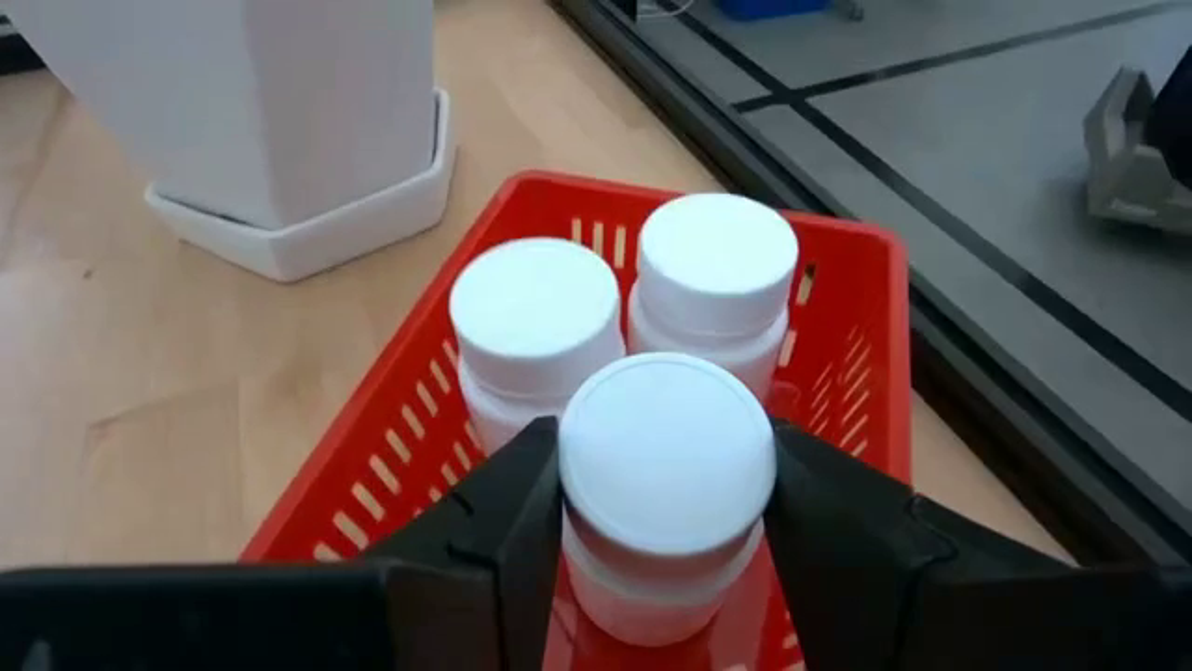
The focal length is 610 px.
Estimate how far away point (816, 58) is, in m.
2.092
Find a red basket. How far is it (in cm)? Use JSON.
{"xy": [853, 263], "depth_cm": 16.7}
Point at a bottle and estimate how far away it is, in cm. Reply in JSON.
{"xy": [535, 295], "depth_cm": 12.4}
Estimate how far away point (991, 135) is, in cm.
175.8
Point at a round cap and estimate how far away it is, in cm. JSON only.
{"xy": [663, 427], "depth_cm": 9.5}
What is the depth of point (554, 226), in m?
0.181
